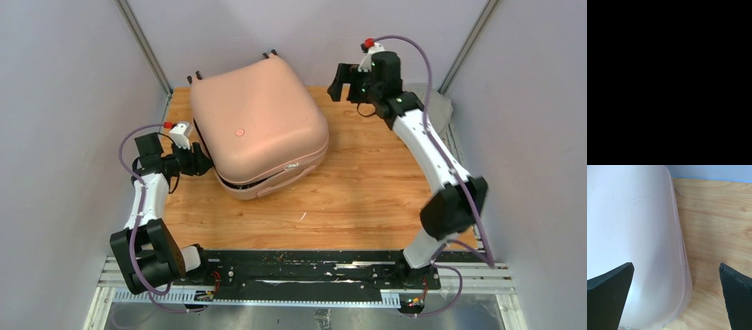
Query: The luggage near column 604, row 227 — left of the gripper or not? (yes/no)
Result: yes
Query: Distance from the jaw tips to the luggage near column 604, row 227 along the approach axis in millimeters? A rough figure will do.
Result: 118
